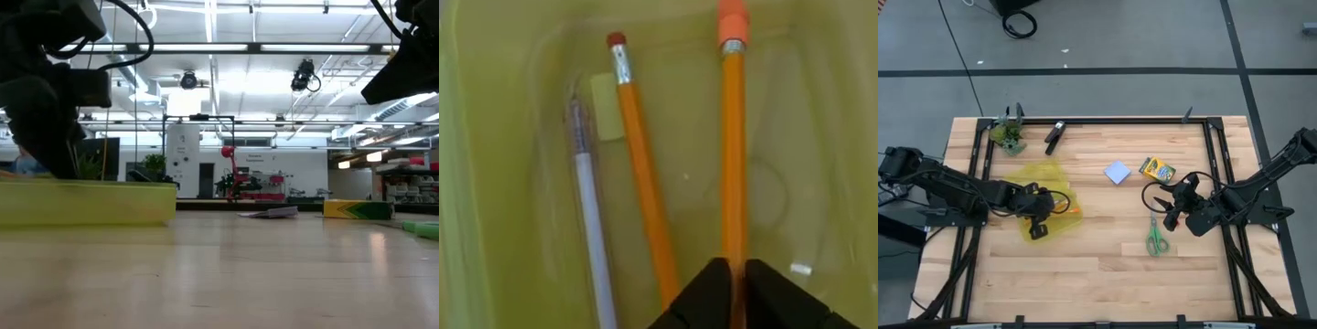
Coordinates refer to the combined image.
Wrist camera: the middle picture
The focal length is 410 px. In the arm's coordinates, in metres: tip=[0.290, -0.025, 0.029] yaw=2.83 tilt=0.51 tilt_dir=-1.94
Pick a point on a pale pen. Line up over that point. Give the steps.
Pale pen: pixel (591, 233)
Going straight down, the gripper lands at: (730, 282)
Error right in the image ≈ -0.047 m
Error up in the image ≈ 0.015 m
Image right, in the arm's axes = (cos(yaw), sin(yaw)) = (cos(2.83), sin(2.83)) = (-0.952, 0.307)
Image up, in the arm's axes = (-sin(yaw), cos(yaw)) = (-0.307, -0.952)
Move = error right · image right + error up · image up = -0.047 · (-0.952, 0.307) + 0.015 · (-0.307, -0.952) = (0.040, -0.029) m
Target = tip + move = (0.290, -0.025) + (0.040, -0.029) = (0.330, -0.054) m
Distance to move = √(0.040² + (-0.029)²) = 0.049 m
Lined up already (within 0.02 m)? 0.049 ≥ 0.02, so no
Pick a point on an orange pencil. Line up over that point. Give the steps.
Orange pencil: pixel (642, 169)
Going straight down, the gripper lands at: (730, 282)
Error right in the image ≈ -0.031 m
Error up in the image ≈ 0.037 m
Image right, in the arm's axes = (cos(yaw), sin(yaw)) = (cos(2.83), sin(2.83)) = (-0.952, 0.307)
Image up, in the arm's axes = (-sin(yaw), cos(yaw)) = (-0.307, -0.952)
Move = error right · image right + error up · image up = -0.031 · (-0.952, 0.307) + 0.037 · (-0.307, -0.952) = (0.018, -0.045) m
Target = tip + move = (0.290, -0.025) + (0.018, -0.045) = (0.308, -0.070) m
Distance to move = √(0.018² + (-0.045)²) = 0.048 m
Lined up already (within 0.02 m)? 0.048 ≥ 0.02, so no
